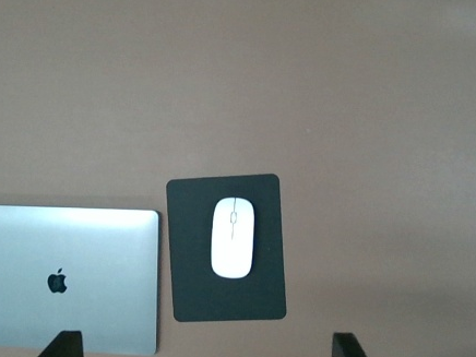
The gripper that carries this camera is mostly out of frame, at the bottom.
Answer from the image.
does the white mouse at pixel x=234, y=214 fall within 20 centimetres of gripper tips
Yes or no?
no

